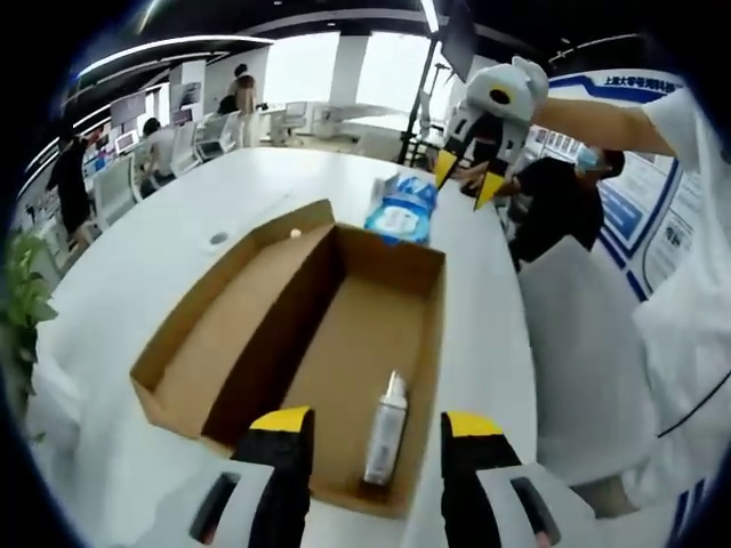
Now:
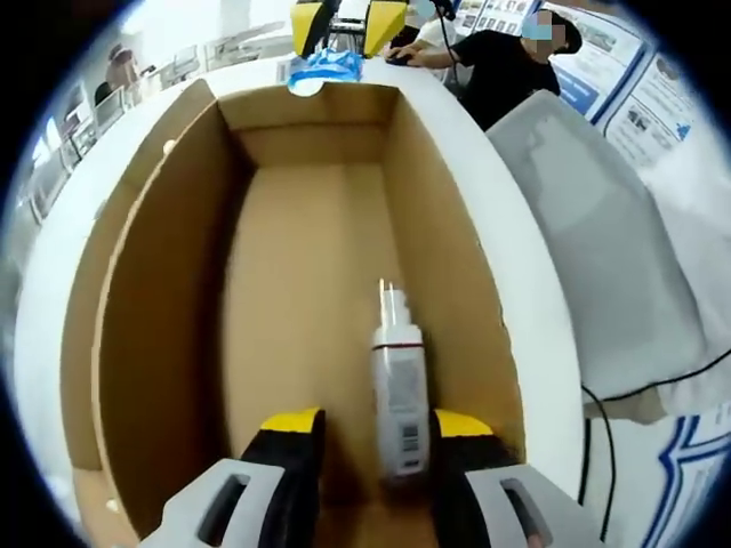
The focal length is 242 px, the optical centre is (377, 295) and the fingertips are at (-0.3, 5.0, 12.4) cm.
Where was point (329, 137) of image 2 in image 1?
[397, 273]
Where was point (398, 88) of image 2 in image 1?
[445, 255]
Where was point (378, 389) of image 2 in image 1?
[375, 427]
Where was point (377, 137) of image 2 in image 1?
[427, 282]
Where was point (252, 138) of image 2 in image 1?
[350, 256]
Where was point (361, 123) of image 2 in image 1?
[418, 270]
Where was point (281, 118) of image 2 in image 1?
[371, 252]
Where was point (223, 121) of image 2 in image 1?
[335, 238]
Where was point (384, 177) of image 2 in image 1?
[425, 309]
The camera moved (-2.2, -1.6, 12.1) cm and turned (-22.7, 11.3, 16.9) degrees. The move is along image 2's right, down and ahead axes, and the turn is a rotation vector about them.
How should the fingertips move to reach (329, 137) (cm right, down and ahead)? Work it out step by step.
In image 1: (397, 273)
Lens distortion: too large to triangulate
Depth by eye ≈ 17.7 cm
Right of the camera ≈ -4.2 cm
Down from the camera ≈ -14.0 cm
From the fingertips = (right, down, depth) − fingertips = (-4.2, -14.0, 17.7) − (-0.3, 5.0, 12.4) = (-3.9, -19.0, 5.3) cm
Between the fingers? no
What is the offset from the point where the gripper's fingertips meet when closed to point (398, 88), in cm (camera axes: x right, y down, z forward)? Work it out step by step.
In image 1: (445, 255)
Lens distortion: too large to triangulate
Depth by eye ≈ 13.6 cm
Right of the camera ≈ 1.6 cm
Down from the camera ≈ -16.2 cm
From the fingertips = (right, down, depth) − fingertips = (1.6, -16.2, 13.6) − (-0.3, 5.0, 12.4) = (1.9, -21.2, 1.2) cm
Between the fingers? no
